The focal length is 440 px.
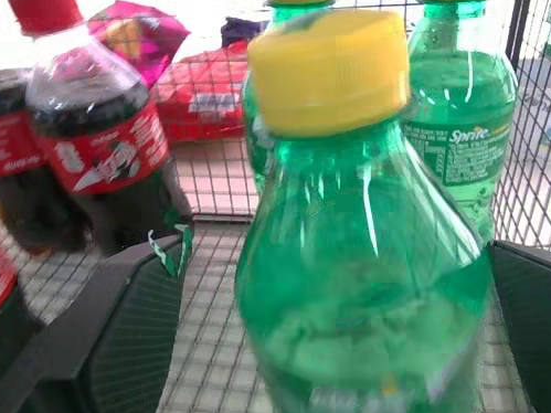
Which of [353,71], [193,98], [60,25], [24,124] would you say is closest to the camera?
[353,71]

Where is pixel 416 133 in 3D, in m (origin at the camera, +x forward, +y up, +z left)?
(0.187, 0.032, -0.061)

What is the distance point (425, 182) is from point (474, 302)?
2.9 centimetres

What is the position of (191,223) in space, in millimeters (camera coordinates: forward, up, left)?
(308, -12, 58)

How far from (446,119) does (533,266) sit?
0.114 meters

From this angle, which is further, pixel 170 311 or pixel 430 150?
pixel 430 150

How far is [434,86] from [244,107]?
0.301ft

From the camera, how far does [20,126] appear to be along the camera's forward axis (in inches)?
9.98

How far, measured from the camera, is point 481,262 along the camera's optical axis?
9.4 centimetres

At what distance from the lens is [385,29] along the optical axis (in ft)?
0.236

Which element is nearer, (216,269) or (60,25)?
(60,25)

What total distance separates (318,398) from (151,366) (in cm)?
3.7

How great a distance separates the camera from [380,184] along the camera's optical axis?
0.081 meters

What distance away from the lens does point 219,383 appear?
8.46 inches

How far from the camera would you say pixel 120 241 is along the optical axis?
26.9 cm

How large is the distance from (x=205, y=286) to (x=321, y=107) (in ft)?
0.728

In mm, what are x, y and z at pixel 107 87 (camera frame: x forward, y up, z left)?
(232, 61, 86)

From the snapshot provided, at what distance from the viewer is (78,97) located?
0.742ft

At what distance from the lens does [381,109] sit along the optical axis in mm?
77

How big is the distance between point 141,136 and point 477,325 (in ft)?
0.664

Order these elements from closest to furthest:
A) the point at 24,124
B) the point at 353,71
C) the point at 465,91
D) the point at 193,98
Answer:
1. the point at 353,71
2. the point at 465,91
3. the point at 24,124
4. the point at 193,98

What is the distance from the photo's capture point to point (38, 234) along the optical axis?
283mm

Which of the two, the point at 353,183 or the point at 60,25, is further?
the point at 60,25
